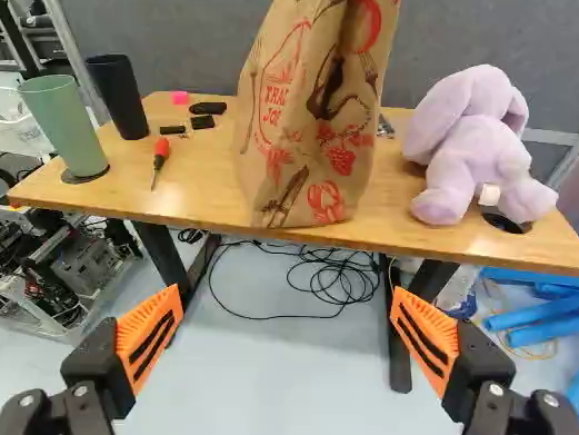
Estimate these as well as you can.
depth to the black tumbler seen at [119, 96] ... 61 centimeters
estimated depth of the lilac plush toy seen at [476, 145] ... 44 centimeters
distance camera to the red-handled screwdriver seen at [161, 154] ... 59 centimeters
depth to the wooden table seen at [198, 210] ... 48 centimeters
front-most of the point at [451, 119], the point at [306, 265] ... the point at [451, 119]
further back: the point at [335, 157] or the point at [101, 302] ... the point at [101, 302]
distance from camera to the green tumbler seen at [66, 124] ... 48 centimeters
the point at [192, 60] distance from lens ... 102 centimeters
